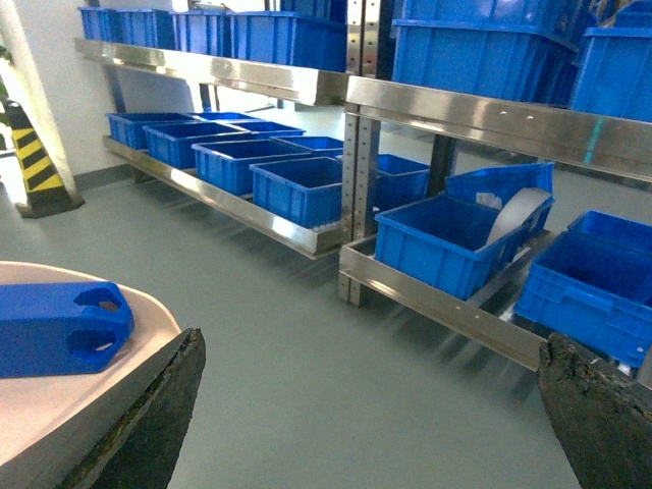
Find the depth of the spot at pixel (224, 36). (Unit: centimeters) 154.4 cm
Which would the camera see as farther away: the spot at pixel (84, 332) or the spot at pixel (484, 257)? The spot at pixel (484, 257)
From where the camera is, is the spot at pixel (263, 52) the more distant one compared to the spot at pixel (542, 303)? Yep
